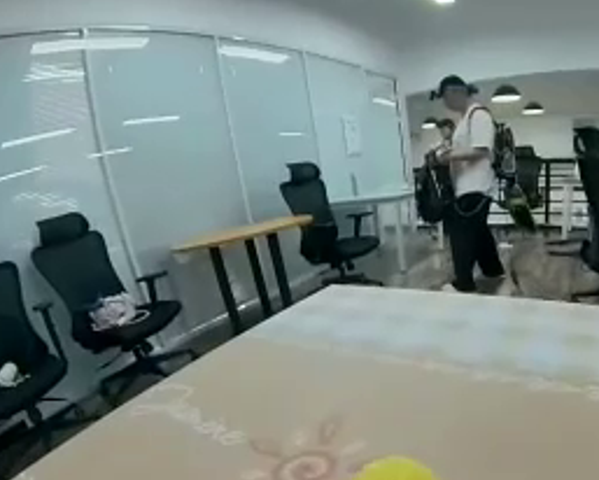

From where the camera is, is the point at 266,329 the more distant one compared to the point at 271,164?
No
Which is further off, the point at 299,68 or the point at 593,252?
The point at 299,68
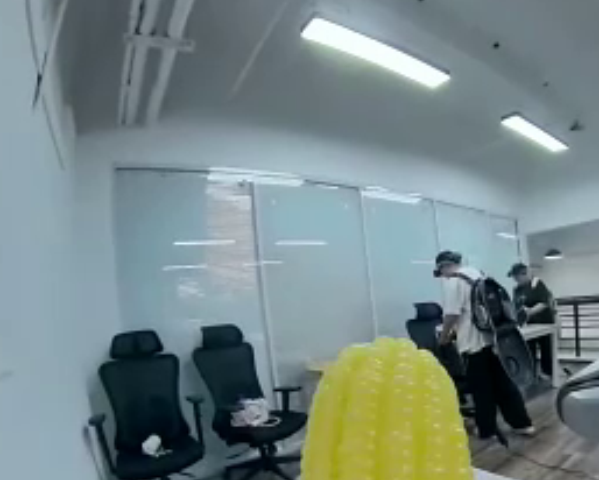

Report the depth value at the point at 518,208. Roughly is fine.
16 feet
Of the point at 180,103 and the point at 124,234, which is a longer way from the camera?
The point at 180,103
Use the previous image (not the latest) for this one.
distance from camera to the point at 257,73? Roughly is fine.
11 feet
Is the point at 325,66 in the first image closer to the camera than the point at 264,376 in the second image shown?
No
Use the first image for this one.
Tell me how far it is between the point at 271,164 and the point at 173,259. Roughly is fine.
4 feet
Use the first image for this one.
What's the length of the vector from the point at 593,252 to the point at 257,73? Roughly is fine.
10 feet
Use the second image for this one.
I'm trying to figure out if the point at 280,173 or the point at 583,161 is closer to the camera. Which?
The point at 280,173
